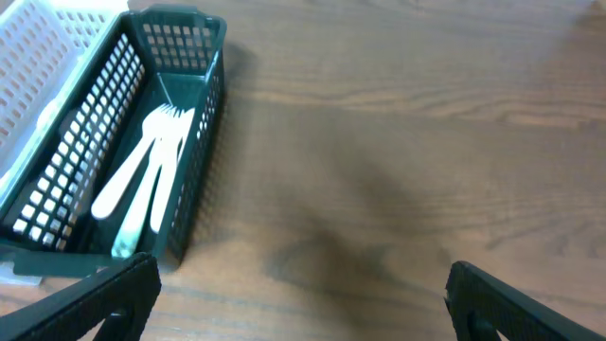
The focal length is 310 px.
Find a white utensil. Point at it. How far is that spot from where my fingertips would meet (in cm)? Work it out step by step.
Where the fingertips would meet: at (299, 282), depth ≈ 9.5 cm
White utensil: at (108, 198), depth ≈ 31.3 cm
Forward = object depth - fingertip depth = 31.3 - 9.5 = 21.8 cm
Right of the fingertips ≈ -19.7 cm
Down from the fingertips ≈ -0.5 cm
Total distance = √(forward² + right² + down²) = √(21.8² + (-19.7)² + (-0.5)²) = 29.4 cm
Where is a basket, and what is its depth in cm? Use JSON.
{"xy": [154, 66], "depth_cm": 40.9}
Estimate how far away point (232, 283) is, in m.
0.29
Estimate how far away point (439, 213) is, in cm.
33.6
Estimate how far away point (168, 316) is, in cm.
27.0
